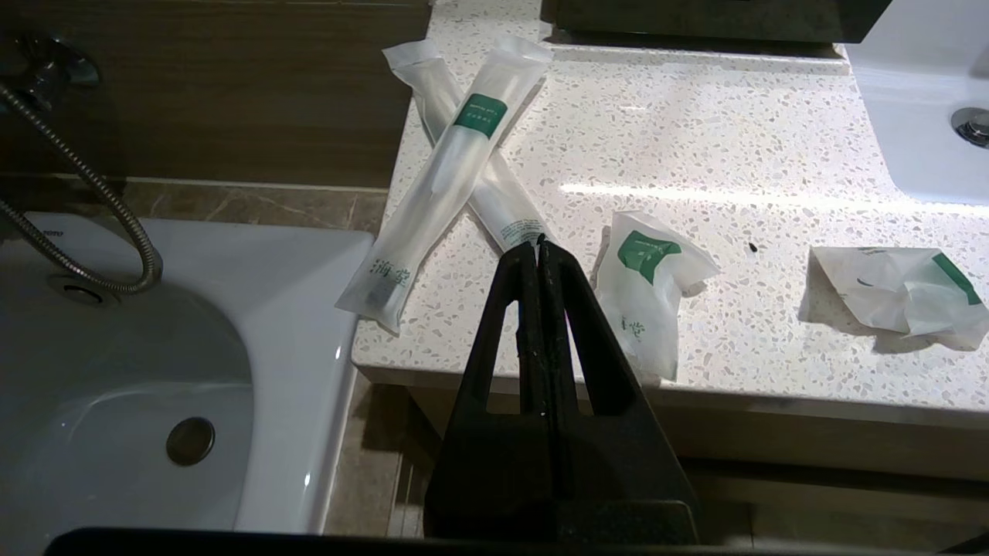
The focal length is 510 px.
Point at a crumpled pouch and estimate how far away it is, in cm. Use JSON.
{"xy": [900, 289], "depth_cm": 23.7}
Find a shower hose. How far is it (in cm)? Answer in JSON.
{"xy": [93, 186], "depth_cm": 46.9}
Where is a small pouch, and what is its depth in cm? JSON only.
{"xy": [645, 286], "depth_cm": 25.1}
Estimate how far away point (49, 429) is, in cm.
83.3
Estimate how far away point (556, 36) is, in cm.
38.6
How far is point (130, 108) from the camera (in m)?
0.55
